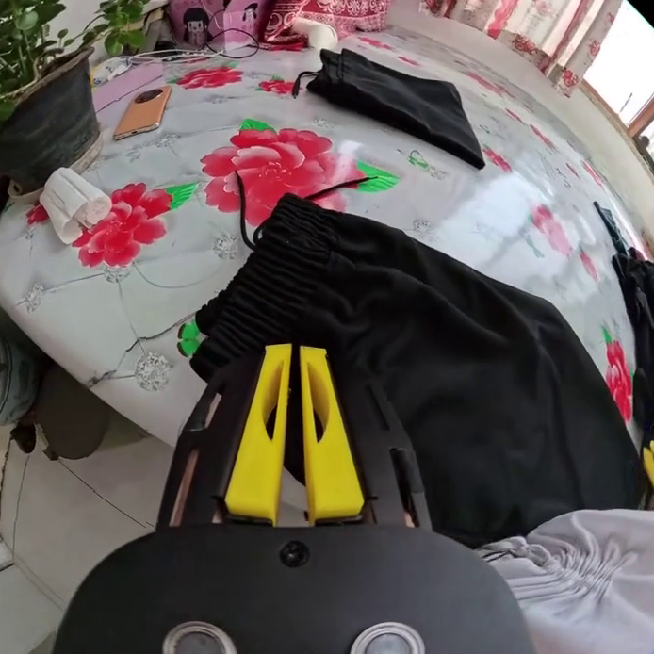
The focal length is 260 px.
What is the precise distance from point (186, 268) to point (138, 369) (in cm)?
12.0

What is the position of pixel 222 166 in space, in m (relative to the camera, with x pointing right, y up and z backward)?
(-0.141, 0.232, -0.321)

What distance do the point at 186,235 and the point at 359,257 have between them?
20.1 centimetres

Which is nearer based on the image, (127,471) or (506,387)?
(506,387)

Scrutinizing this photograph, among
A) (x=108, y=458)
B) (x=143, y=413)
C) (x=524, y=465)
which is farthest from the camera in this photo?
(x=108, y=458)

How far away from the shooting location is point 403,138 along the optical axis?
434mm

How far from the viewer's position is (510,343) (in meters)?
0.30

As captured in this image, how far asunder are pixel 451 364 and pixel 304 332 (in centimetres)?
16.5

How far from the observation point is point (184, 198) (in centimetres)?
29.2

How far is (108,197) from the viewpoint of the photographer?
0.25 m

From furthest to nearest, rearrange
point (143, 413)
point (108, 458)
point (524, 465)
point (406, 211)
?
1. point (108, 458)
2. point (406, 211)
3. point (524, 465)
4. point (143, 413)

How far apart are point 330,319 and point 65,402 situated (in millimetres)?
910

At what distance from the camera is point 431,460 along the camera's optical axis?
0.22m

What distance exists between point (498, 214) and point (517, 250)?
7.8 centimetres

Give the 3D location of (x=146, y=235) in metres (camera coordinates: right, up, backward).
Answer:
(-0.214, 0.116, -0.264)

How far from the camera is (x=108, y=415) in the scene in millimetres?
581

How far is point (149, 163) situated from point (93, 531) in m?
1.51

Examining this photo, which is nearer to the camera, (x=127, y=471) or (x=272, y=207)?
(x=272, y=207)

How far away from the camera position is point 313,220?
9.15 inches

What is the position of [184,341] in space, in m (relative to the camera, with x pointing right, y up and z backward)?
(-0.137, -0.012, -0.230)

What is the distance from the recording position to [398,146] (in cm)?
41.8

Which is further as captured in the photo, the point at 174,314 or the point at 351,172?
the point at 351,172

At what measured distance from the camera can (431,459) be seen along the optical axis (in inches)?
8.81
